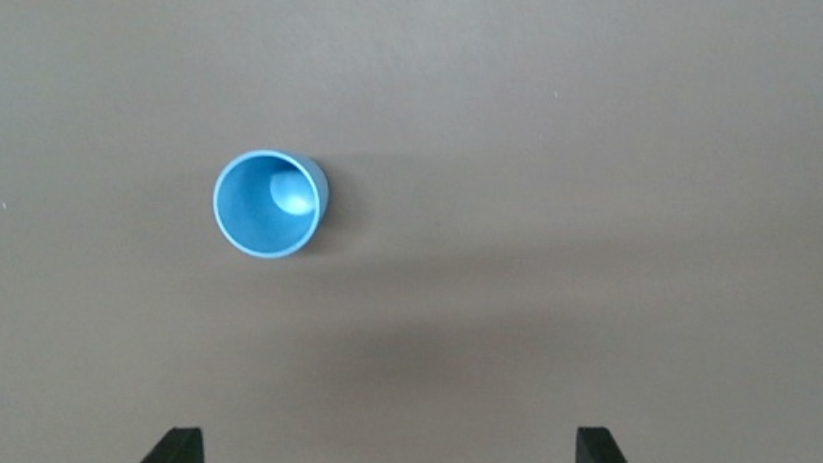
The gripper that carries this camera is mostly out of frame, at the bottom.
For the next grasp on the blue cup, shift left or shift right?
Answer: left
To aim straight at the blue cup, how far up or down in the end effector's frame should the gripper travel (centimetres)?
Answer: 3.7 centimeters up
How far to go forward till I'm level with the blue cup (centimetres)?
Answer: approximately 40.4 centimeters
